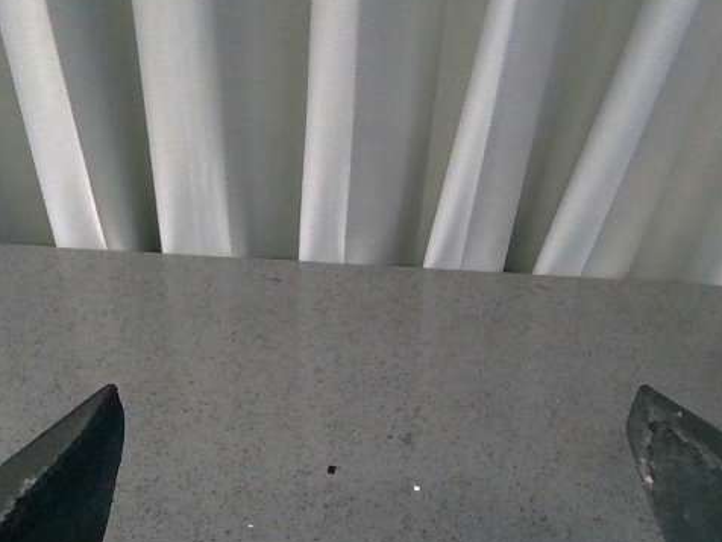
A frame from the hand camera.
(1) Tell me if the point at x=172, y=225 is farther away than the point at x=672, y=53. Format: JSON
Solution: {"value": true}
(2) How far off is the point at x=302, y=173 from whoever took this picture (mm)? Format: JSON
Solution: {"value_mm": 635}
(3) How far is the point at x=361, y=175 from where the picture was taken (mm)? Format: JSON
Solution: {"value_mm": 608}
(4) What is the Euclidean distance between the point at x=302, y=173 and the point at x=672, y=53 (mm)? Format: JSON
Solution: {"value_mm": 348}
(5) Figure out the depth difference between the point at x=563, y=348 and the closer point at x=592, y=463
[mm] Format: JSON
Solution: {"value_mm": 119}
